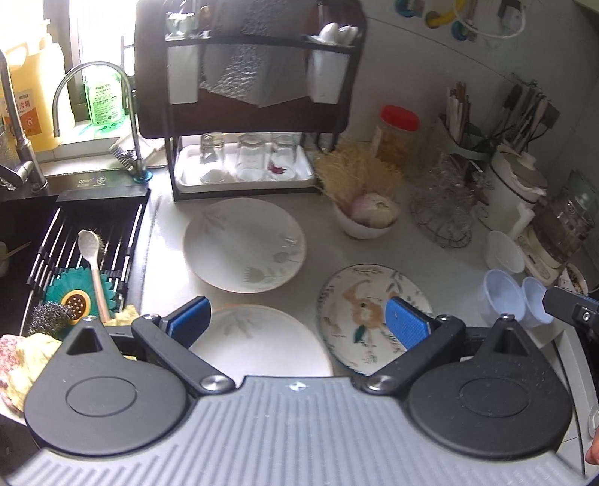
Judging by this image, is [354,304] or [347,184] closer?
[354,304]

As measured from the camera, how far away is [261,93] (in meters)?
0.39

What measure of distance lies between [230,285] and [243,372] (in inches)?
4.90

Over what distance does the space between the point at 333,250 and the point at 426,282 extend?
0.594 ft

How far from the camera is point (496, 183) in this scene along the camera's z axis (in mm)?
549

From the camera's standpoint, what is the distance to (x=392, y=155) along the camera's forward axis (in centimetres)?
60.5

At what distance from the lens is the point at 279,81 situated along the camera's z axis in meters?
0.39

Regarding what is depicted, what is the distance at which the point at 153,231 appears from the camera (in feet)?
1.41

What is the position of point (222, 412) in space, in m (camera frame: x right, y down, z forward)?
(-0.016, 0.037, 0.048)

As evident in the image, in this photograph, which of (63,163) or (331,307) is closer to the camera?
(331,307)

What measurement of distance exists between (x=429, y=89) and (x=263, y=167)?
1.470ft

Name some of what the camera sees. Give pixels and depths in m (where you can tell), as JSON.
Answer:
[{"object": "dish rack", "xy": [243, 111], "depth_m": 0.459}, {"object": "counter", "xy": [430, 254], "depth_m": 0.510}, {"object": "plain white plate", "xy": [258, 347], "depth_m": 0.335}, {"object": "yellow cloth", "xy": [22, 359]}, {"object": "sink", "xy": [22, 217]}]

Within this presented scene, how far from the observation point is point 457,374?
2.18 inches

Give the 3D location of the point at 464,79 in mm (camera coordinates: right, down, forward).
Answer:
(425, -397, 545)

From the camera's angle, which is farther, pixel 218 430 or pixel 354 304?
pixel 354 304

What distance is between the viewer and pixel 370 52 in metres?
0.49

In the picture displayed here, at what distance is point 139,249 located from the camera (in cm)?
40.2

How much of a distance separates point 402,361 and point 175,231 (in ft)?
1.45
